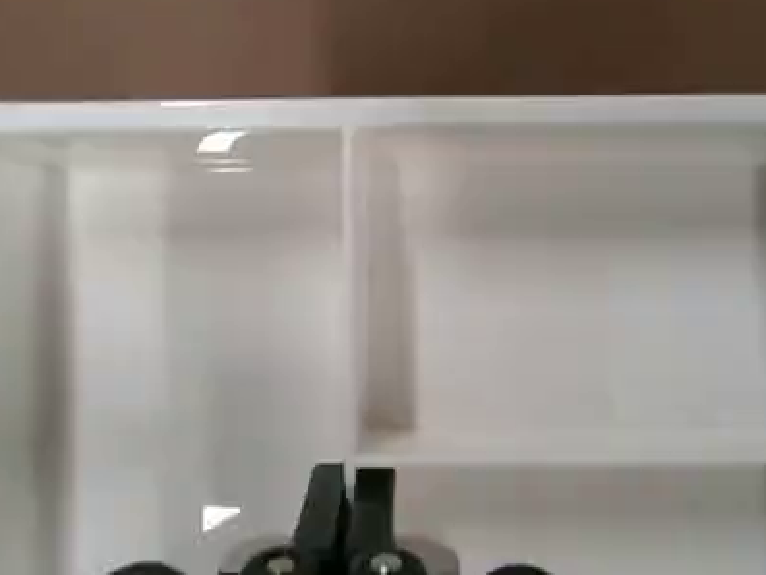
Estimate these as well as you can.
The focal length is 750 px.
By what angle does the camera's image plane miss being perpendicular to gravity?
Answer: 1 degree.
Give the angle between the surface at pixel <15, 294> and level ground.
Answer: 77 degrees.
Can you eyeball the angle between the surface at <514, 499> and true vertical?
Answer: 83 degrees.
